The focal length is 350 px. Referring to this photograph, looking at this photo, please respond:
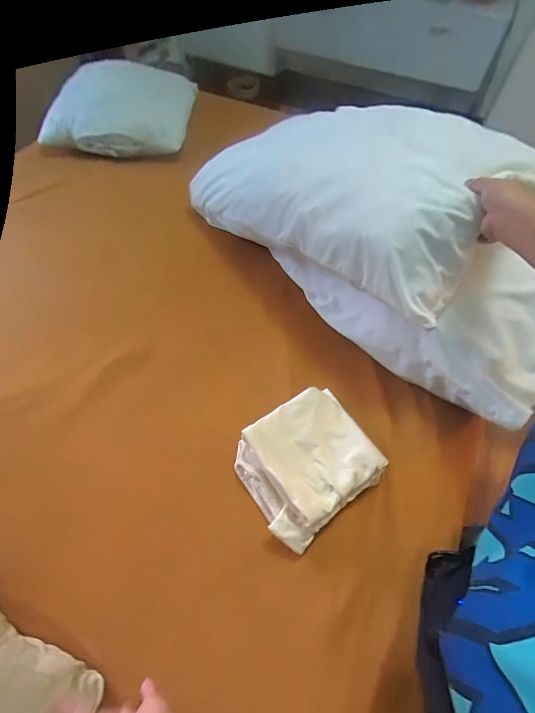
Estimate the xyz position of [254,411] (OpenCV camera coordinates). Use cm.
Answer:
(-2.7, 11.3, 72.9)

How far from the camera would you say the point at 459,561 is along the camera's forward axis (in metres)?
0.359

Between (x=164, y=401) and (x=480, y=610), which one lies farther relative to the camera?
(x=164, y=401)

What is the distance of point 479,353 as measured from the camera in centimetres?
56.2

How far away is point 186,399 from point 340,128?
585 mm

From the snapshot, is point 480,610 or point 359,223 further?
point 359,223

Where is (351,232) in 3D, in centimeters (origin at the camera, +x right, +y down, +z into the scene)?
(14.0, -20.7, 58.9)

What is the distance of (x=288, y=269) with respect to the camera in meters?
0.824

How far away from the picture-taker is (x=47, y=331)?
27.48 inches

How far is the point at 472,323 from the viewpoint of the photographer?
0.572m

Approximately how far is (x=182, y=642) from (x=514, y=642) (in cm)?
46.6

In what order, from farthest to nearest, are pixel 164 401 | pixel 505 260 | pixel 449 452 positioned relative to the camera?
pixel 164 401, pixel 449 452, pixel 505 260

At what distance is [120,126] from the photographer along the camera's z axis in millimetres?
1074

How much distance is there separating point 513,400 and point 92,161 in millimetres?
1242

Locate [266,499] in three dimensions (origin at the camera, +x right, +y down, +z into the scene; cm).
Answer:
(-0.1, 22.7, 56.1)

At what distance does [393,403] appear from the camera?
67.3 cm

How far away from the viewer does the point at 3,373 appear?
688mm

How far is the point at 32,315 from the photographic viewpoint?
689mm

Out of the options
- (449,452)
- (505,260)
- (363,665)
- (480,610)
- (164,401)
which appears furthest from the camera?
(164,401)

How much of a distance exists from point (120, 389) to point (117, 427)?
0.275 ft

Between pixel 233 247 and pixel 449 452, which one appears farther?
pixel 233 247

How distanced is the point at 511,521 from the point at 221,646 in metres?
0.428

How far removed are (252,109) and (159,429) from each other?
1.103 m
